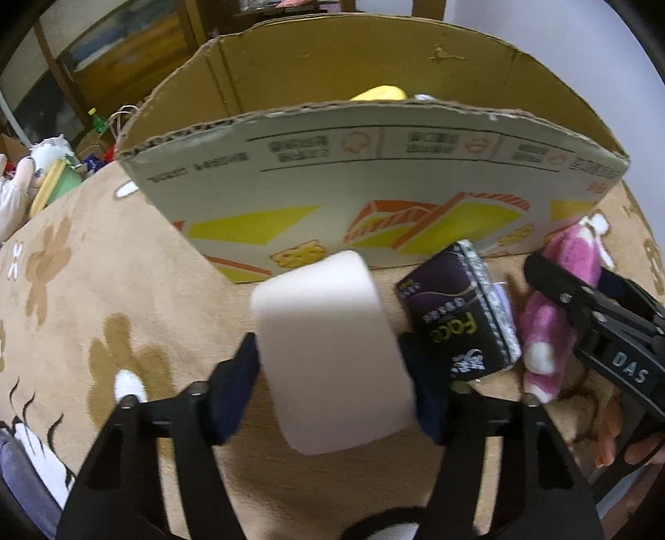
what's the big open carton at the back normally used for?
packing and storing things
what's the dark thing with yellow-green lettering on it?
It's a small dark packet with "Face" printed on it.
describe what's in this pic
A black gripper is around a white rounded block on a tan floral cloth, with a dark packet, a pink item and an open box nearby.
Measure how far the dark packet near (461, 319) and point (183, 380) are from each other. Measure in inches.
6.1 inches or so.
Need depth of the cardboard box near (373, 187) from the camera. Measure in inches.
The depth is 3.2 inches.
what is distance of the white foam block near (332, 352) to the camera
Measure in inches.
It's roughly 3.3 inches from the lens.
